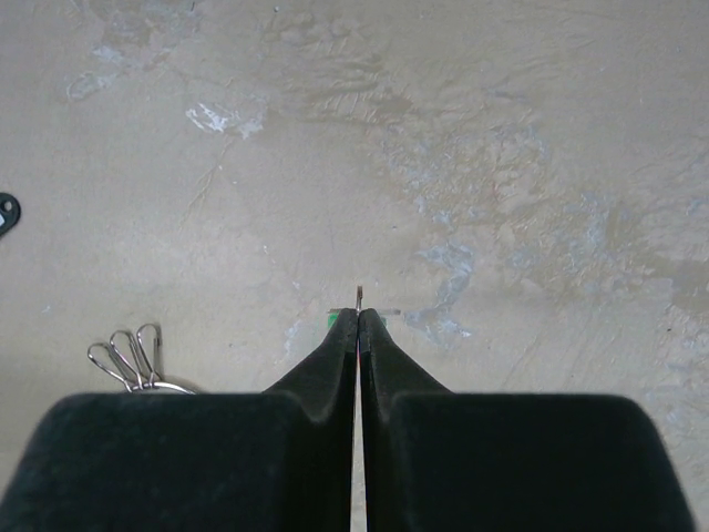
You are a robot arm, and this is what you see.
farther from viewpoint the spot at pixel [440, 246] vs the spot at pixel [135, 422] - The spot at pixel [440, 246].
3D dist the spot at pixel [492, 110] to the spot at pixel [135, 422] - 25 centimeters.
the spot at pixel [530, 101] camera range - 24 centimeters.
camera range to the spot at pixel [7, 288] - 26 centimeters.
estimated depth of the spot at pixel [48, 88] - 25 centimeters.
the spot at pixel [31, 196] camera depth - 26 centimeters.
